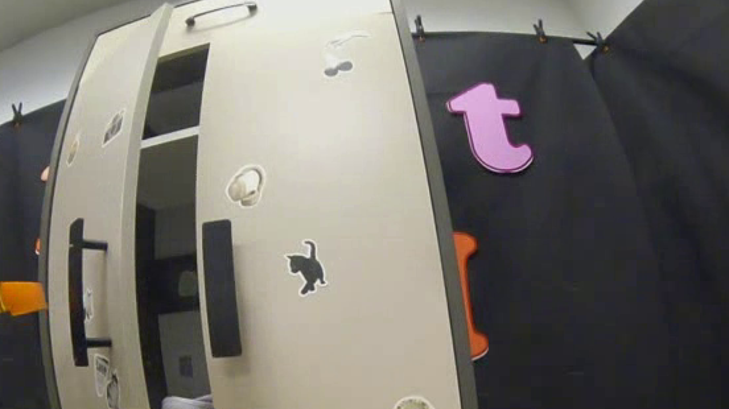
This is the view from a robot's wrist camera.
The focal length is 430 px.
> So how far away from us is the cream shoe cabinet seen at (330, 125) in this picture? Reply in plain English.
Estimated at 0.477 m.
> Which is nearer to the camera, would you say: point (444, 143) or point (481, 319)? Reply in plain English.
Point (481, 319), by the look of it.
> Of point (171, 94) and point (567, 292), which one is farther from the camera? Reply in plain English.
Point (567, 292), by depth.
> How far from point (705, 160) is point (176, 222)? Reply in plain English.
Straight line: 1.104 m.
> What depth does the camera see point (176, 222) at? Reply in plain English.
It's 0.785 m away.
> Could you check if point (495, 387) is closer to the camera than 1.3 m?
yep
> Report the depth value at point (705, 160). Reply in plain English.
The depth is 0.675 m.
